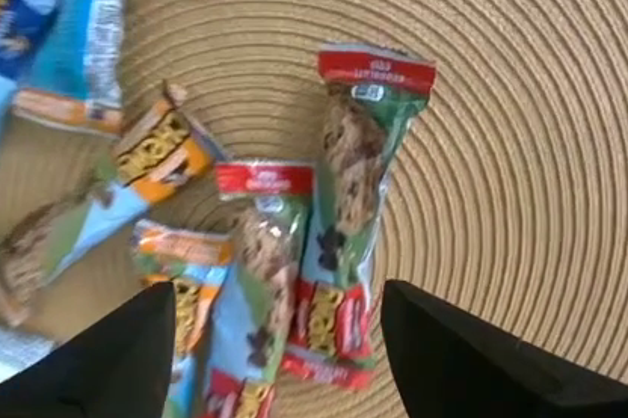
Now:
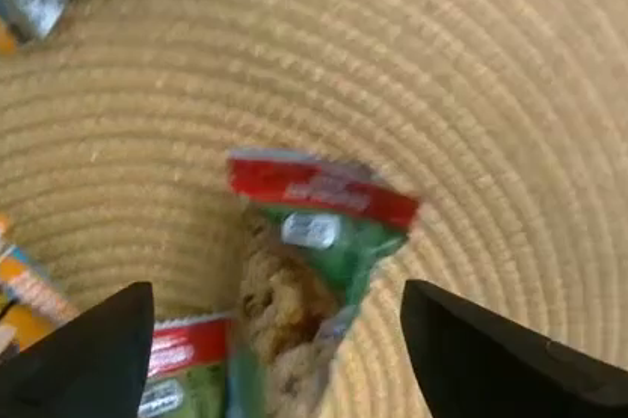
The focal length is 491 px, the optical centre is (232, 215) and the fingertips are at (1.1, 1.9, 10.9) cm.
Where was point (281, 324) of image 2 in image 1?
[348, 149]
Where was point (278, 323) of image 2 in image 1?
[346, 148]
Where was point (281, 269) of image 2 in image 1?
[349, 113]
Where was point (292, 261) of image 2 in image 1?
[356, 109]
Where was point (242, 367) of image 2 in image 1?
[321, 187]
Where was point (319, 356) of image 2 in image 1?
[374, 174]
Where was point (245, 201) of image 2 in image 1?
[328, 78]
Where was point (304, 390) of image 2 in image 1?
[361, 191]
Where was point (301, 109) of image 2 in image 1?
[368, 29]
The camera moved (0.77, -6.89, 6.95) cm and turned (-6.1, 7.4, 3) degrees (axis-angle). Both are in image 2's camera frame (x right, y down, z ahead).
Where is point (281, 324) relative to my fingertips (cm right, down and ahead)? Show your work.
Match in image 1: (348, 149)
Lens distortion: small
Corrected for the turn = (348, 149) rotated by (6.1, -7.4, -3) degrees = (279, 92)
Shift in y = 92 - 324 = -232 px
Pixels from centre = 92 - 215 = -123 px
Depth = (focal length × move down - pixels from centre × move ahead) / shift = (491 × (-6.89) - (-123) × 6.95) / (-232) = (-3382.99 - (-854.85)) / (-232) = -2528.14 / (-232) = 10.9 cm
Right of the camera = (x - centre x) × depth / focal length = (281 - 232) × 10.9 / 491 = 1.1 cm
Down from the camera = (y - centre y) × depth / focal length = (324 - 215) × 10.9 / 491 = 2.4 cm
Offset = (right, down, depth) - fingertips = (1.1, 2.4, 10.9) - (1.1, 1.9, 10.9) = (0.0, 0.5, 0.0) cm
Between the fingers? yes
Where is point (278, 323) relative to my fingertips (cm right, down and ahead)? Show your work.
Match in image 1: (346, 148)
Lens distortion: small
Corrected for the turn = (346, 148) rotated by (6.1, -7.4, -3) degrees = (277, 91)
Shift in y = 91 - 323 = -232 px
Pixels from centre = 91 - 215 = -124 px
Depth = (focal length × move down - pixels from centre × move ahead) / shift = (491 × (-6.89) - (-124) × 6.95) / (-232) = (-3382.99 - (-861.8)) / (-232) = -2521.19 / (-232) = 10.9 cm
Right of the camera = (x - centre x) × depth / focal length = (278 - 232) × 10.9 / 491 = 1.0 cm
Down from the camera = (y - centre y) × depth / focal length = (323 - 215) × 10.9 / 491 = 2.4 cm
Offset = (right, down, depth) - fingertips = (1.0, 2.4, 10.9) - (1.1, 1.9, 10.9) = (-0.1, 0.5, 0.0) cm
Between the fingers? yes
